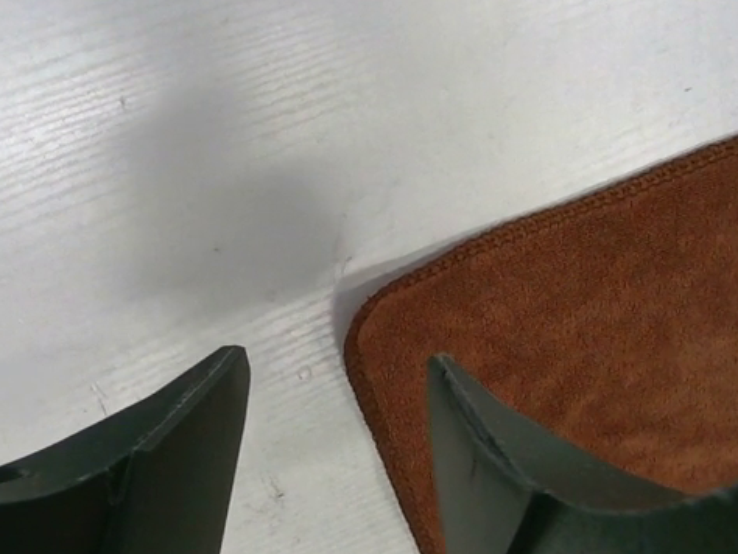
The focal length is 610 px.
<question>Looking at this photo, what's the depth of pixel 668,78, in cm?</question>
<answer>20.3cm</answer>
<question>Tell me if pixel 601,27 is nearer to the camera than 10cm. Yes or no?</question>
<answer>No</answer>
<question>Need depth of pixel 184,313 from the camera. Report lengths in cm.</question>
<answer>18.3cm</answer>
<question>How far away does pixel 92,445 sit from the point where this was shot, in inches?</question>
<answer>3.4in</answer>
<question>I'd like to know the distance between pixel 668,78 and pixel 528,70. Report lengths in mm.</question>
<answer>51mm</answer>
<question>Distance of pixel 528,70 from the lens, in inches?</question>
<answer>7.5in</answer>
